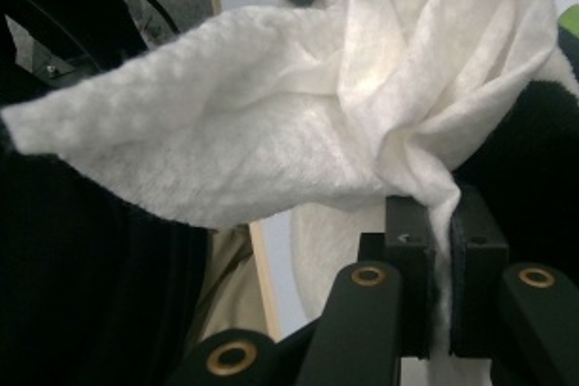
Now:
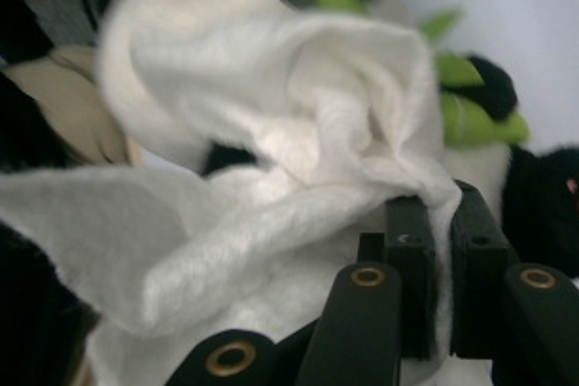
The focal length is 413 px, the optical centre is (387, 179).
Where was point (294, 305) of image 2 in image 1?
hidden
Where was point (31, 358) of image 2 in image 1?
[152, 349]
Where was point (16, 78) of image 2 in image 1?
hidden
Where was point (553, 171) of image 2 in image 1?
moved
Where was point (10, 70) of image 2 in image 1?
hidden
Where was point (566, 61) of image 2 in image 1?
out of view
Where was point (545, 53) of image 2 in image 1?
out of view
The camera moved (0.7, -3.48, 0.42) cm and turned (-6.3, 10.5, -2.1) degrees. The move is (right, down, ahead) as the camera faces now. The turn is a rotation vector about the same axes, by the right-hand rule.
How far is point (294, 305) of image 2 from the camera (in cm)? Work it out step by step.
Same point in image 1: hidden, so can't triangulate
Estimated depth ≈ 9.6 cm
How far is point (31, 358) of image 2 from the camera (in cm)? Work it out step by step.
Same point in image 1: (152, 349)
Lens distortion: small
With the camera's turn undone = (152, 349) rotated by (6.3, -10.5, 2.1) degrees = (45, 306)
Disparity in y = 306 - 358 = -52 px
Pixels from centre = 306 - 179 = 127 px
Depth = (focal length · move down - pixels from centre · move ahead) / disparity = (413 · (-3.48) - 127 · 0.42) / (-52) = (-1437.24 - 53.34) / (-52) = -1490.58 / (-52) = 28.7 cm
